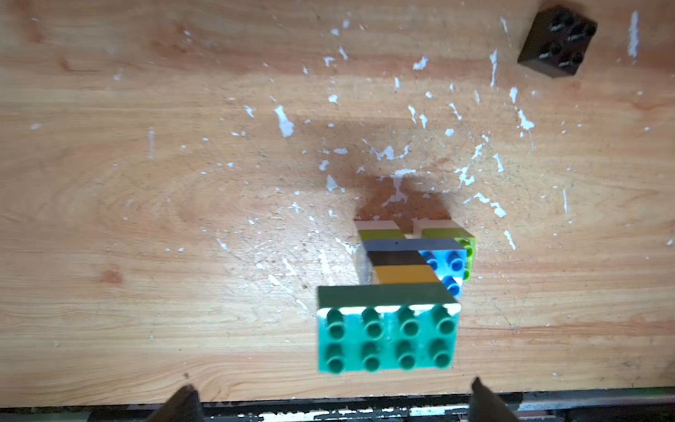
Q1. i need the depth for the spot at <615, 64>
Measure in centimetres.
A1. 23.7 cm.

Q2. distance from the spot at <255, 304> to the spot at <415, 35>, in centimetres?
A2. 22.1 cm.

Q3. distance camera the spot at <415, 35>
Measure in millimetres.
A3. 219 mm.

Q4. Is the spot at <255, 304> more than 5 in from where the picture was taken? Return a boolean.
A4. True

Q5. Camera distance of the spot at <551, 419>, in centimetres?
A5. 32.5 cm.

